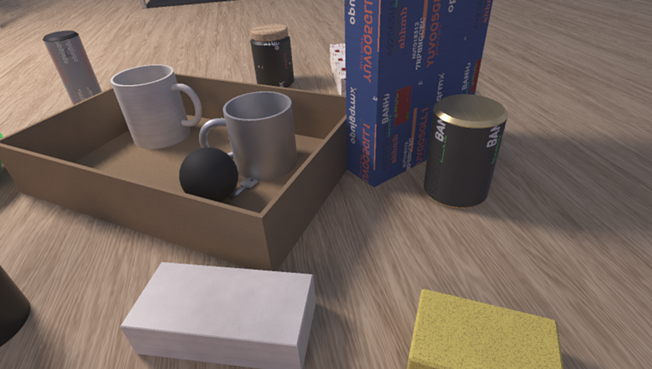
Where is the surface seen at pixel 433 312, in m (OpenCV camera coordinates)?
(0.081, 0.097, 0.292)

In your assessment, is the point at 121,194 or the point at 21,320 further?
the point at 121,194

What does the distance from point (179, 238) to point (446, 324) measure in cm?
27.4

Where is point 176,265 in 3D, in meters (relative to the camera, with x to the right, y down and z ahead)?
(-0.131, 0.071, 0.337)

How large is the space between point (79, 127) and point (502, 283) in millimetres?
579

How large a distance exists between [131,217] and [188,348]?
188 mm

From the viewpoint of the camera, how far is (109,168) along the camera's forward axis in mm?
537

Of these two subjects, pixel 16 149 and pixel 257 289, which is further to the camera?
pixel 16 149

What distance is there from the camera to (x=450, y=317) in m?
0.288

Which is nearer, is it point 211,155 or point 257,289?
point 257,289

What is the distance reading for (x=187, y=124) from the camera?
0.584m

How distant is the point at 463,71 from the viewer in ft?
1.575

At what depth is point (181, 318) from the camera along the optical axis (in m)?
0.293

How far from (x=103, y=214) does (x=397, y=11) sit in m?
0.389

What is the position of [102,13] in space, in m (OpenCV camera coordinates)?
(-0.817, -0.626, 1.408)

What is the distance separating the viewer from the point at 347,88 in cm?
44.3

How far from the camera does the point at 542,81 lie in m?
0.720

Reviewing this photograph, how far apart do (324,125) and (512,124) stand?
292mm

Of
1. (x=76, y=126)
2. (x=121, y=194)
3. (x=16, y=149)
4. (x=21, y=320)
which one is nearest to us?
(x=21, y=320)

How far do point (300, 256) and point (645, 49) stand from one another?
92.1cm

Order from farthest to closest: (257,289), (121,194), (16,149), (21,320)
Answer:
(16,149) > (121,194) > (21,320) > (257,289)

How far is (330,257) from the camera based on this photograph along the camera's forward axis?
38.8cm

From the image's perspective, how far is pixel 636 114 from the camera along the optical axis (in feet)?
1.966
